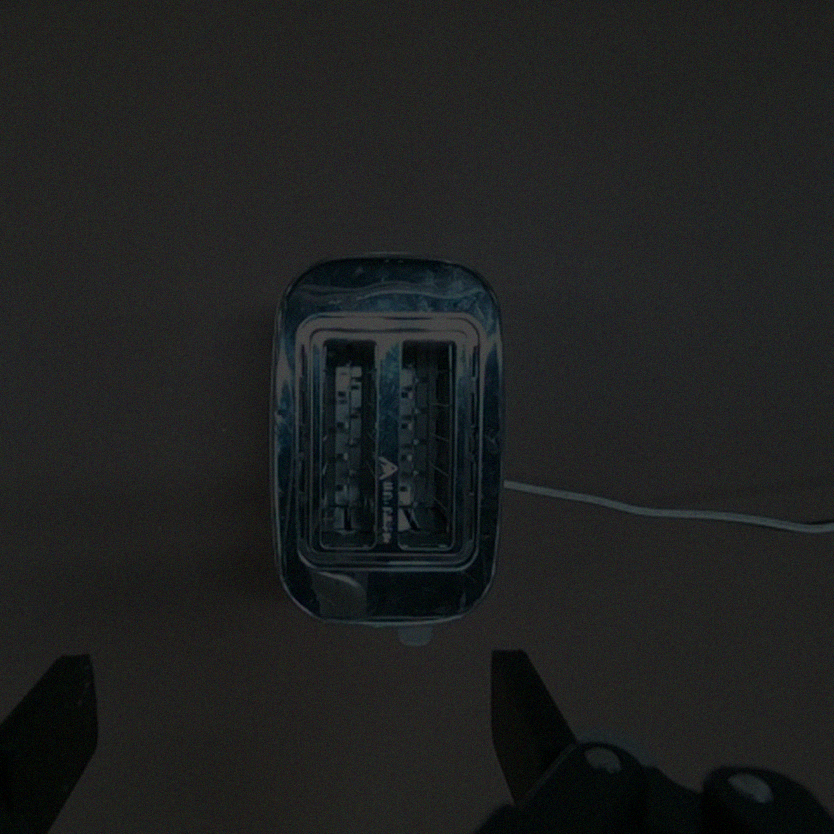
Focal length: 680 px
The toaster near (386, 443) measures 152 mm across.
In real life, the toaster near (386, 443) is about 249 mm long.
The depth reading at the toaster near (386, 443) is 445 mm.
